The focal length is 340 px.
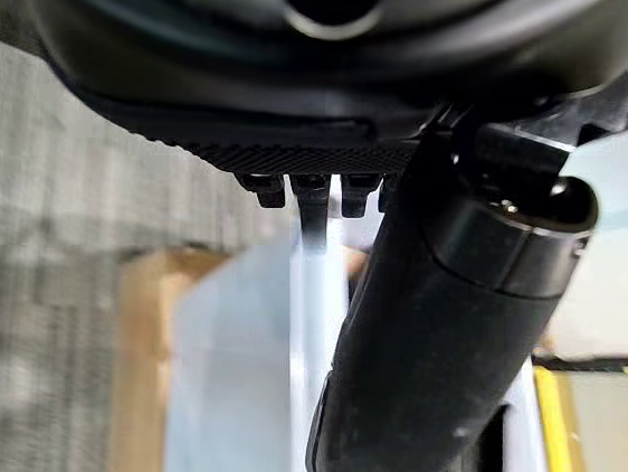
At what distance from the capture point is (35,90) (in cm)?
54.4

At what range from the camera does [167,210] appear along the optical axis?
2.048 feet

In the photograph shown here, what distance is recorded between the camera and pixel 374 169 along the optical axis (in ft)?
0.270

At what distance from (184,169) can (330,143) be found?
2.128 feet

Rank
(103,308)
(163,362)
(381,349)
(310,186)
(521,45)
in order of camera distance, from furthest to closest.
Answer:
(103,308) → (163,362) → (310,186) → (381,349) → (521,45)

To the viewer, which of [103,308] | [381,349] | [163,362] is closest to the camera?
[381,349]

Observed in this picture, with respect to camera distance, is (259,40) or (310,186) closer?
(259,40)

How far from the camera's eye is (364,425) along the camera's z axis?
8.6 centimetres

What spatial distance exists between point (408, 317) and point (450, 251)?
0.018 m

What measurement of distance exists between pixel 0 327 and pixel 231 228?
360 mm

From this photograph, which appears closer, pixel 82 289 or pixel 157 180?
pixel 82 289

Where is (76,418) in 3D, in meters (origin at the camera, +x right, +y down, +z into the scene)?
(-0.322, 0.249, 0.484)

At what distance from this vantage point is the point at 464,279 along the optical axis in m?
0.062

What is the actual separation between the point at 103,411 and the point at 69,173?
35.2 cm

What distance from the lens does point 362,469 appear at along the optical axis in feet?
0.299

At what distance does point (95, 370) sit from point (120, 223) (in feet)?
0.730

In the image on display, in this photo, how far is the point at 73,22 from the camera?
4.8 centimetres

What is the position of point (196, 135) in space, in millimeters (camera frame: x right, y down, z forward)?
(-23, -19, 68)

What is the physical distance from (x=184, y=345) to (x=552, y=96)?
439 millimetres

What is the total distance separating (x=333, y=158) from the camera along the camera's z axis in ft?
0.262

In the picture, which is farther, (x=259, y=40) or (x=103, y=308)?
(x=103, y=308)

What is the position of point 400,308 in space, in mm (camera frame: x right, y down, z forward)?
(19, 15, 71)

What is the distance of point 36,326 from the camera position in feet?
1.591
